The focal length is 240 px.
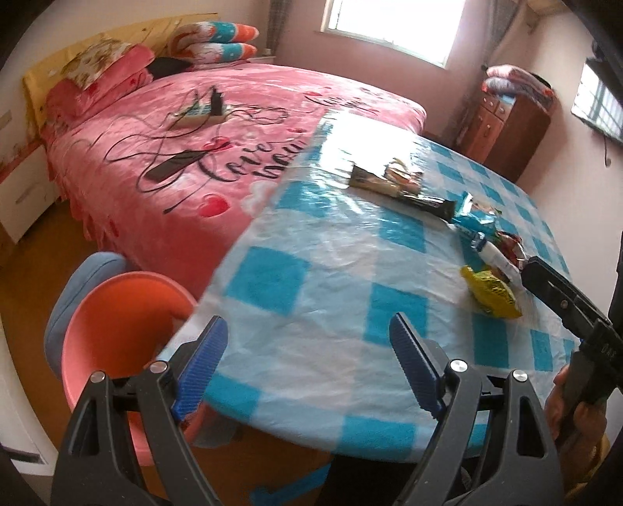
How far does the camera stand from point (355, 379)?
146 millimetres

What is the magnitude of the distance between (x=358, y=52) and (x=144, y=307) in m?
2.851

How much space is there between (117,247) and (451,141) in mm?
2829

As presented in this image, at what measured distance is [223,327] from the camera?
107mm

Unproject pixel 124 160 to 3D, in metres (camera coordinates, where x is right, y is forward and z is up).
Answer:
(-0.460, 0.431, 0.235)

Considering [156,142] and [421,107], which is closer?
[156,142]

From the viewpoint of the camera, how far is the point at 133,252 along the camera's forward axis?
390 mm

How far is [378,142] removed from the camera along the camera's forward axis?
15.57 inches

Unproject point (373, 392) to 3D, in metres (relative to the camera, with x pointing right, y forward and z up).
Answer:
(0.045, 0.141, -0.095)

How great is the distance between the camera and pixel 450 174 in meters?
0.373

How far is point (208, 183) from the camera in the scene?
39.2 centimetres

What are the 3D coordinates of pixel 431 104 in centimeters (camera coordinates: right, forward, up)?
(130.6, 191.1, 158.1)

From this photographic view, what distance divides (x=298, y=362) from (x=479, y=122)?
2304 mm

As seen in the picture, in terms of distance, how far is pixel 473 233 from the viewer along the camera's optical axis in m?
0.250

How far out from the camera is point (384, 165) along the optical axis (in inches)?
13.33

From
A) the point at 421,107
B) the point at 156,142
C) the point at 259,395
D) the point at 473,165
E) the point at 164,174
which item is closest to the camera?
the point at 259,395

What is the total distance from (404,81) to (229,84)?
1.965 m

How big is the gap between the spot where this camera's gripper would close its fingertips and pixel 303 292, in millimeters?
54

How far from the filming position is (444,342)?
169 mm

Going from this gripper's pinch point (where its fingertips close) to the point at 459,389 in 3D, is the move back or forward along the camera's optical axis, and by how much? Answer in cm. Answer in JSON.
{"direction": "back", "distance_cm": 7.6}

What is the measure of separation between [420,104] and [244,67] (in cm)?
179.7

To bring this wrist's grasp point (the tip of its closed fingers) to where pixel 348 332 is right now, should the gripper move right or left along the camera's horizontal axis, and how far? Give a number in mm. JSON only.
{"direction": "right", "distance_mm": 30}

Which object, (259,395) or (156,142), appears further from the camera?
(156,142)

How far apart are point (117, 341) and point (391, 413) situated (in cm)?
35.7

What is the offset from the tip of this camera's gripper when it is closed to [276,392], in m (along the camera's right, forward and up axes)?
(-0.020, 0.003, -0.054)

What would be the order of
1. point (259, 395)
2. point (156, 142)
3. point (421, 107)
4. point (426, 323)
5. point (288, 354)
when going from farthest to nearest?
point (421, 107)
point (156, 142)
point (426, 323)
point (288, 354)
point (259, 395)

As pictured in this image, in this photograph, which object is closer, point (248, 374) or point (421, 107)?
point (248, 374)
